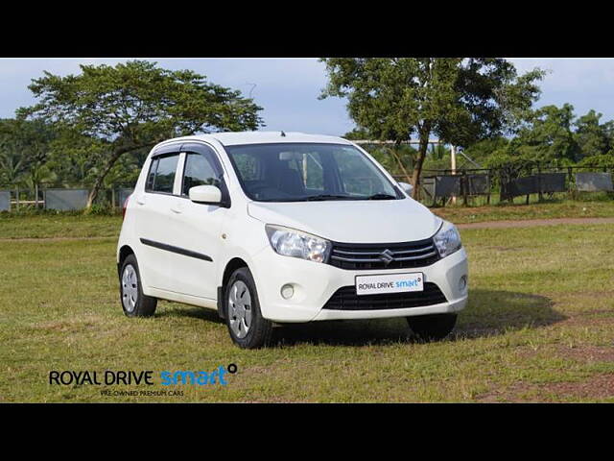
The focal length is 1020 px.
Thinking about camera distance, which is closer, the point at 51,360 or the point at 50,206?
the point at 51,360

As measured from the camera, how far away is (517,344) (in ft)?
27.9

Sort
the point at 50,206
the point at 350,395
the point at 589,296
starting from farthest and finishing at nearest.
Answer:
the point at 50,206 > the point at 589,296 > the point at 350,395

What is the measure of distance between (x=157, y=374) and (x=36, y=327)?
3.18m

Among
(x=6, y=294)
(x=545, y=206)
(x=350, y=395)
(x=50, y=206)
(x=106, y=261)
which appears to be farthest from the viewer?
(x=50, y=206)

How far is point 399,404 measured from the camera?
20.6 feet

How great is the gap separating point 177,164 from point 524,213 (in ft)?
81.2

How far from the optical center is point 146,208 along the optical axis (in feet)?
34.7

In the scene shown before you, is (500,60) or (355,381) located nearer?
(355,381)

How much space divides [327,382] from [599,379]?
1.85 metres

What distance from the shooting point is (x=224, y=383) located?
717 centimetres

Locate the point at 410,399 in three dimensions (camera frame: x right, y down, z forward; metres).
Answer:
(0.65, 1.06, 6.44)

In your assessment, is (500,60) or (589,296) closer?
(589,296)

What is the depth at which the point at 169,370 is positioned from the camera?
7727 millimetres

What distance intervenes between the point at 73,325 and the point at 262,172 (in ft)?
8.98

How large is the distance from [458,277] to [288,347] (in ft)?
5.10

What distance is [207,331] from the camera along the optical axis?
388 inches

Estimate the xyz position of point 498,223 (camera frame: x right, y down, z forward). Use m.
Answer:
(5.57, -0.21, 29.69)

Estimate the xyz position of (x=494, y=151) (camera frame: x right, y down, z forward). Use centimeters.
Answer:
(1312, -554, 7138)

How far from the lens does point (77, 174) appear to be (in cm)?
6969

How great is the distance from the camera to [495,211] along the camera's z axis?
115 ft

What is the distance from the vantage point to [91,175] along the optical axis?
193ft

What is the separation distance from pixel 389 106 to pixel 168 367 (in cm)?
3048
